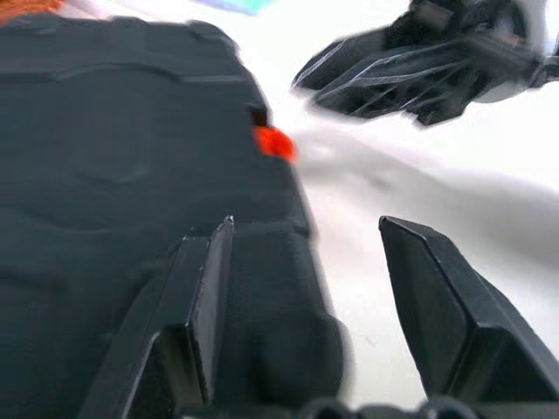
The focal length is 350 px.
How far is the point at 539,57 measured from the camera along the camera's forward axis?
140mm

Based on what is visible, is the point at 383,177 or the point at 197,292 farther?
the point at 383,177

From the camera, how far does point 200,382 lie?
0.215 ft

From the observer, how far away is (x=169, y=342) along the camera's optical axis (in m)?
0.061

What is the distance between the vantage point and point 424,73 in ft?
0.450

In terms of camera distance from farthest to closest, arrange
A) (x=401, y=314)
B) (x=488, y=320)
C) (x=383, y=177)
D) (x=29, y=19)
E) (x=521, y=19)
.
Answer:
1. (x=383, y=177)
2. (x=29, y=19)
3. (x=521, y=19)
4. (x=401, y=314)
5. (x=488, y=320)

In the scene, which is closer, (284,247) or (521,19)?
(284,247)

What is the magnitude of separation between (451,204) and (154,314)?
0.765 ft

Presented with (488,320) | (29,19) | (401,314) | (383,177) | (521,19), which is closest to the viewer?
(488,320)

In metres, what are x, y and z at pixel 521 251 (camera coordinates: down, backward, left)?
(0.027, -0.220, -0.157)

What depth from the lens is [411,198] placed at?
0.241m

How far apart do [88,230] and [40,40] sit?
0.493 feet

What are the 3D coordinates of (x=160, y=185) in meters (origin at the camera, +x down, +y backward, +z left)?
(-0.009, -0.117, 0.041)

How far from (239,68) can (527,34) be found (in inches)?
5.63

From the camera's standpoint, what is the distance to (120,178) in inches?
4.63

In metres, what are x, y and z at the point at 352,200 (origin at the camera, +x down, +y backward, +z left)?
(-0.007, -0.228, -0.048)

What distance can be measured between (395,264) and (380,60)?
84mm

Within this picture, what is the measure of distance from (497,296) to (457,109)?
0.391 feet

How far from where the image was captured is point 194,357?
0.063m

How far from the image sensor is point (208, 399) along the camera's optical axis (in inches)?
2.64

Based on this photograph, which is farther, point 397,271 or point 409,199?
point 409,199

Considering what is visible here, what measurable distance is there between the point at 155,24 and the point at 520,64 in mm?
212

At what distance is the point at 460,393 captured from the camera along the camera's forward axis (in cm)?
6.6
